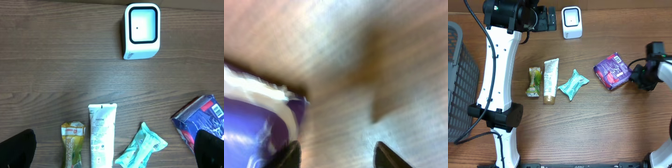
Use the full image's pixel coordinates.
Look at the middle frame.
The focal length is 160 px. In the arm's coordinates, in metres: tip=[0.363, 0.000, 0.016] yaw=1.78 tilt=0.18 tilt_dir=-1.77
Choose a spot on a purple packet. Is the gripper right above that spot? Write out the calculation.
Purple packet: at (227, 126)
Where the gripper would land: (342, 125)
Offset right in the image ≈ -0.067 m
Offset up in the image ≈ 0.010 m
Image right, in the arm's axes = (cos(yaw), sin(yaw)) = (cos(1.78), sin(1.78)) = (-0.208, 0.978)
Image up, in the arm's axes = (-sin(yaw), cos(yaw)) = (-0.978, -0.208)
Move = offset right × image right + offset up × image up = -0.067 × (-0.208, 0.978) + 0.010 × (-0.978, -0.208) = (0.004, -0.068) m
Goal = tip + move = (0.363, 0.000) + (0.004, -0.068) = (0.367, -0.068) m
Distance to move = √(0.004² + (-0.068)²) = 0.068 m
Lined up (within 0.02 m)? 0.068 ≥ 0.02, so no
